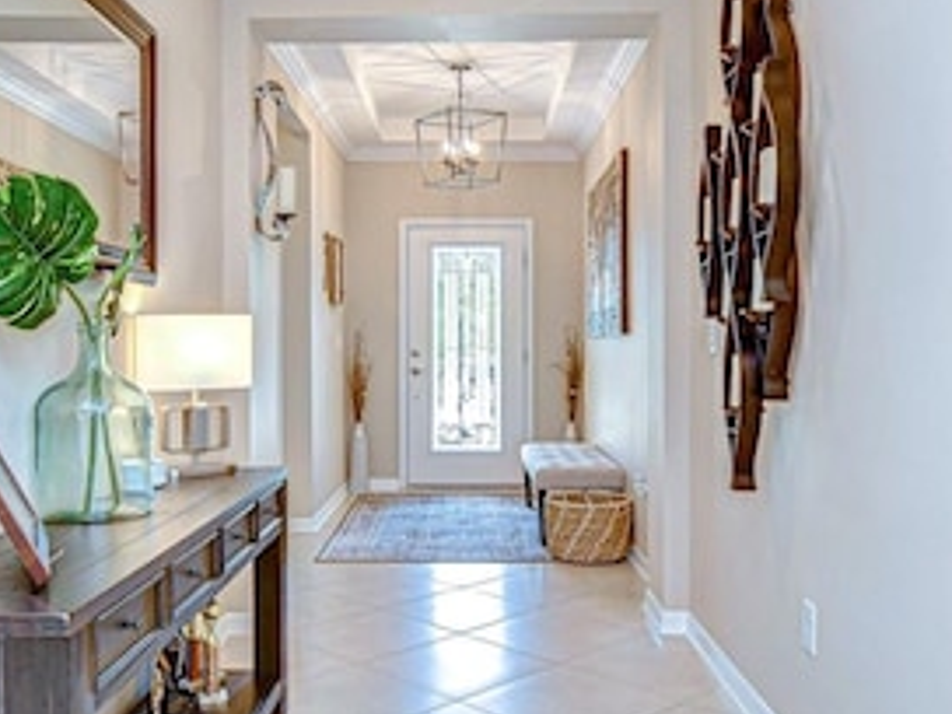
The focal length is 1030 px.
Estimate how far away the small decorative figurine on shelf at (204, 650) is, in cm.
283.2
